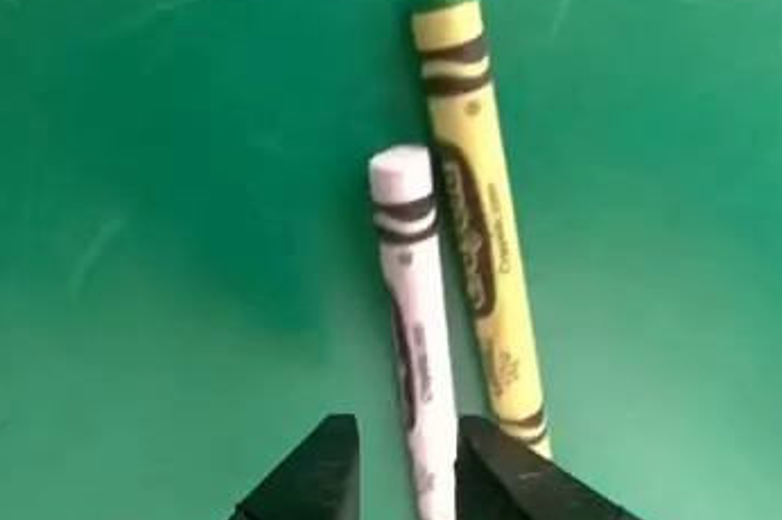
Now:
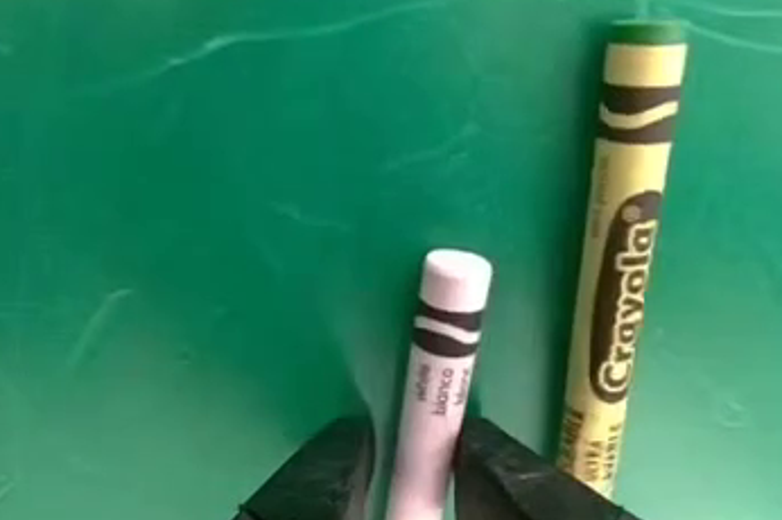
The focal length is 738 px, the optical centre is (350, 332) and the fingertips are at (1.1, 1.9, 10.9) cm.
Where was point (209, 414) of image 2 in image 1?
[196, 337]
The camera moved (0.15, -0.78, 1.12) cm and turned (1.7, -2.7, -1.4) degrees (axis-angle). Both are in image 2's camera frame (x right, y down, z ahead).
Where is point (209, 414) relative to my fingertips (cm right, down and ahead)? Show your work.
Match in image 1: (196, 337)
Lens distortion: small
Corrected for the turn = (196, 337) rotated by (-1.7, 2.7, 1.4) degrees = (232, 355)
Parallax in y = 355 - 414 = -59 px
Pixels from centre = 355 - 332 = 23 px
Depth = (focal length × move down - pixels from centre × move ahead) / parallax = (738 × (-0.78) - 23 × 1.12) / (-59) = (-575.64 - 25.76) / (-59) = -601.4 / (-59) = 10.2 cm
Right of the camera = (x - centre x) × depth / focal length = (209 - 350) × 10.2 / 738 = -1.9 cm
Down from the camera = (y - centre y) × depth / focal length = (414 - 332) × 10.2 / 738 = 1.1 cm
From the fingertips = (right, down, depth) - fingertips = (-1.9, 1.1, 10.2) - (1.1, 1.9, 10.9) = (-3.0, -0.8, -0.7) cm
Between the fingers? maybe
